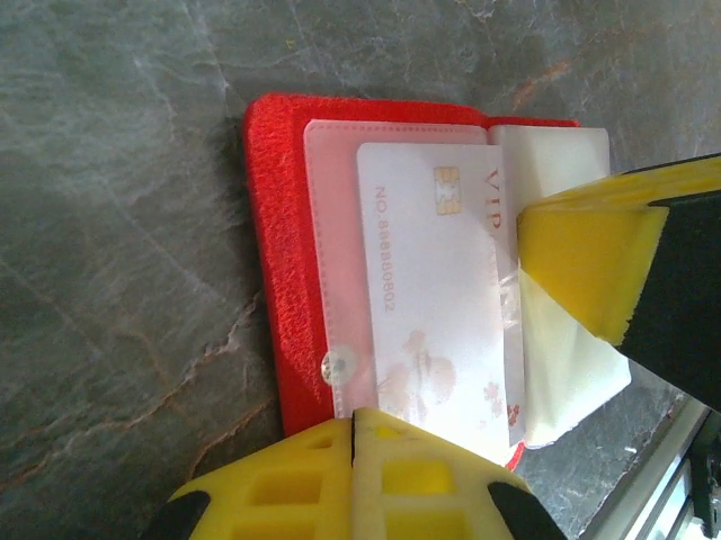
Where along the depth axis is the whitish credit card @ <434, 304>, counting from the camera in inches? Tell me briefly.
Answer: About 4.2 inches from the camera.
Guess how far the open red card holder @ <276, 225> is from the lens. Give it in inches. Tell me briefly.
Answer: The depth is 3.2 inches.
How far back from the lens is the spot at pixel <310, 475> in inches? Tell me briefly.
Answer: It's roughly 2.8 inches from the lens.
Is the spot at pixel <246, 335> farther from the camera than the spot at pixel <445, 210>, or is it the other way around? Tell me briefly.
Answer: My answer is the spot at pixel <445, 210>.
